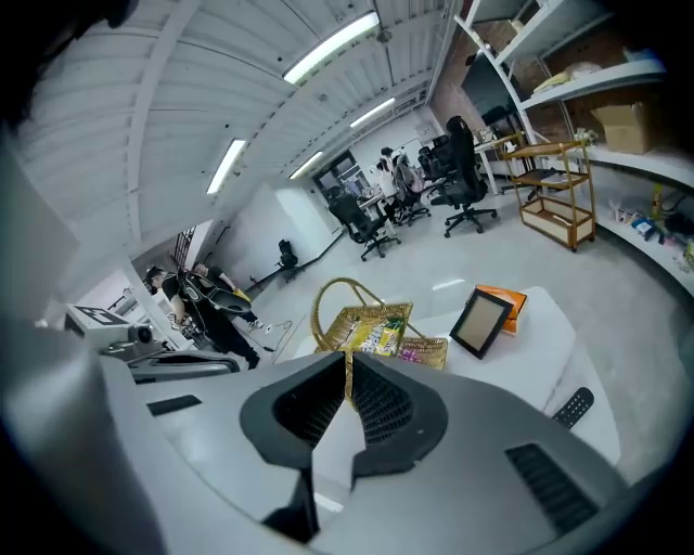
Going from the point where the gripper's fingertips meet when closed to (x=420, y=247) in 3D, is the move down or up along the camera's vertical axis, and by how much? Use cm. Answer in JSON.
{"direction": "up", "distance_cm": 35.4}

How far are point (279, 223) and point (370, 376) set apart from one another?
5028mm

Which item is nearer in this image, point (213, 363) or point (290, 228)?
point (213, 363)

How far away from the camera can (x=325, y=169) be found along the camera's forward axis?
5036mm

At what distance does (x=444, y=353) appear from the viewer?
0.332 metres

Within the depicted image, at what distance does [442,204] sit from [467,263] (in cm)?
76.0

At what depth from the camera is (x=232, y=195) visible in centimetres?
348.7

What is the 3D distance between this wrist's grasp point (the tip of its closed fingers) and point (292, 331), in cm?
207.0

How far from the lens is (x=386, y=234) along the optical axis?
2832 millimetres

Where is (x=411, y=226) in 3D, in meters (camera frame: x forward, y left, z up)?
(2.725, -1.081, 0.811)

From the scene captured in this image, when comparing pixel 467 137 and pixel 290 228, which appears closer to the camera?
pixel 467 137

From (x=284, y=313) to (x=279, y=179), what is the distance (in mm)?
4051

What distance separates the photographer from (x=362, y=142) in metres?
4.470

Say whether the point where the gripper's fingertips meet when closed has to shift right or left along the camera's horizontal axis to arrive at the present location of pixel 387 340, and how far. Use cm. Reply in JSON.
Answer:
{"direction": "right", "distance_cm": 7.3}

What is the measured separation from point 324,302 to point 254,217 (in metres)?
4.061

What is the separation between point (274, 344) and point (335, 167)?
5467mm

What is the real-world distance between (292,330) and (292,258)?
9.719ft

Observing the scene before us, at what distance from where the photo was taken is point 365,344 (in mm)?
294

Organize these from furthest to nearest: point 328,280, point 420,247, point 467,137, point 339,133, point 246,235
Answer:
point 246,235
point 339,133
point 328,280
point 420,247
point 467,137

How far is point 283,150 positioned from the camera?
3.217 m

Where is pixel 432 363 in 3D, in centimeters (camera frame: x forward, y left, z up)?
(35.4, -20.5, -22.8)

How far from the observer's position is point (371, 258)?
2.507m

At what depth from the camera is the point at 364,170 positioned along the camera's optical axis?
15.997ft

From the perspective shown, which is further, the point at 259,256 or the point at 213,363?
the point at 259,256

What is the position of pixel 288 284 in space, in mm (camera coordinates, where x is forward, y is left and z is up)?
(4056, 1560, -318)

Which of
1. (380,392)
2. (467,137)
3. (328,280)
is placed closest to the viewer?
(380,392)

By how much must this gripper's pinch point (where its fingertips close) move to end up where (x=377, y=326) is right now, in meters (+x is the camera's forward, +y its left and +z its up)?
(0.212, -0.063, -0.057)
